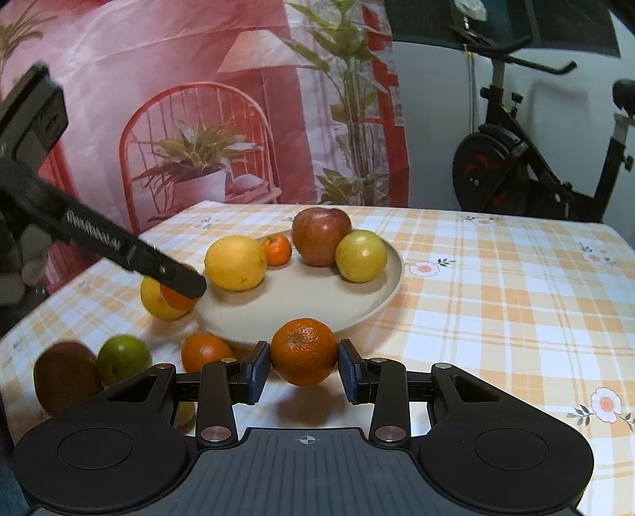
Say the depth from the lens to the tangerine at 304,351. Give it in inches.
5.1 in
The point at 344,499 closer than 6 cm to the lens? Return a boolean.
true
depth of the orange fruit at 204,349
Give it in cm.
18.6 cm
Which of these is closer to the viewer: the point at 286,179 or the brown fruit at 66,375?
the brown fruit at 66,375
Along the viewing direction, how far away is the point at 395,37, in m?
1.080 m
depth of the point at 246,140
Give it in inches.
28.1 in
